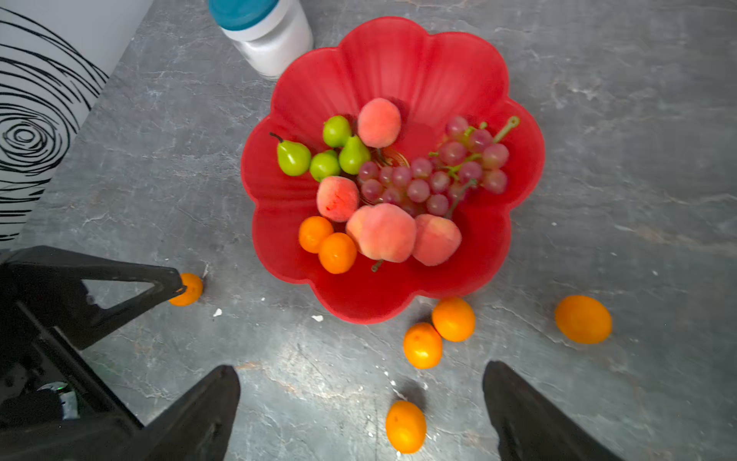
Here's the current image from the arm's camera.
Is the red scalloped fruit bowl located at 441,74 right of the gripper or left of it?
right
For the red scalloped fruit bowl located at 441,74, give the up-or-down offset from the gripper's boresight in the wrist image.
10.0 centimeters up
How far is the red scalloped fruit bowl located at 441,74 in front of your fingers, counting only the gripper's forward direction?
21.2 centimeters
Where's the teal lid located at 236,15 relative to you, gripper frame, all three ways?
11.5 centimeters to the left, 14.7 centimeters up, 24.6 centimeters forward
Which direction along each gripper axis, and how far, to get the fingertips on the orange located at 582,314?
16.1 centimeters to the right, 4.7 centimeters down, 7.6 centimeters forward
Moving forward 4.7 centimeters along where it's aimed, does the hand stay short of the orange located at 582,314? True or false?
true
